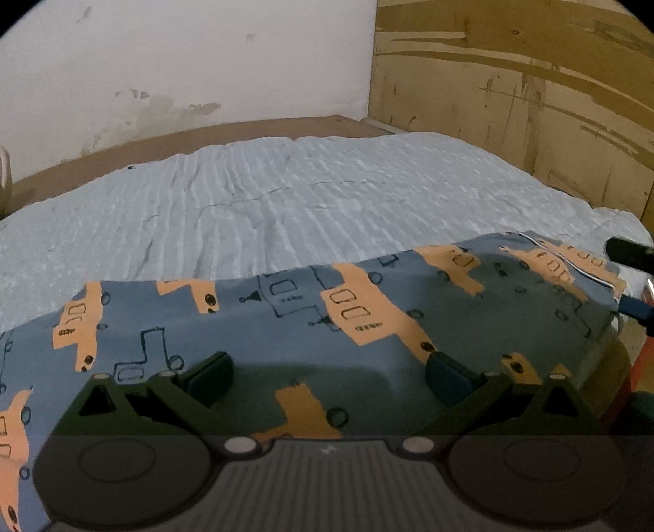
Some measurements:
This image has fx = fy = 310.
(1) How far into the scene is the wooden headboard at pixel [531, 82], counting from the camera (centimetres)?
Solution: About 56.5 cm.
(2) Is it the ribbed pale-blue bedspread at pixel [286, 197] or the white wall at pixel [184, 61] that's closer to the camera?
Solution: The ribbed pale-blue bedspread.
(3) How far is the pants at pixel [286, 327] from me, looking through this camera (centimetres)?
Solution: About 17.0 cm.
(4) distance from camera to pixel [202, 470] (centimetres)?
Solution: About 4.5 cm.
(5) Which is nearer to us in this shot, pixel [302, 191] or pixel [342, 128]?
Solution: Pixel [302, 191].
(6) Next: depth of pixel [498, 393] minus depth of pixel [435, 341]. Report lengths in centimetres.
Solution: About -8.4 cm.
